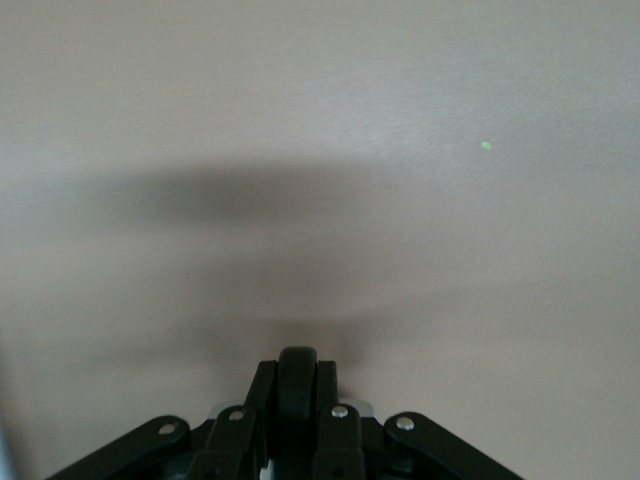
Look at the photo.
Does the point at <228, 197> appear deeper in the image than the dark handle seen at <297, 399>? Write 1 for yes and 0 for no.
1

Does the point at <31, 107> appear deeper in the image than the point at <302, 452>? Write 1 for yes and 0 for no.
1

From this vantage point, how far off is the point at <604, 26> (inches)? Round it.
~7 in

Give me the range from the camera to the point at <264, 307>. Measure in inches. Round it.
~8 in

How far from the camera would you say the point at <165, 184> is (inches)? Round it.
~8 in

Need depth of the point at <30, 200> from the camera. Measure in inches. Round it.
~8 in

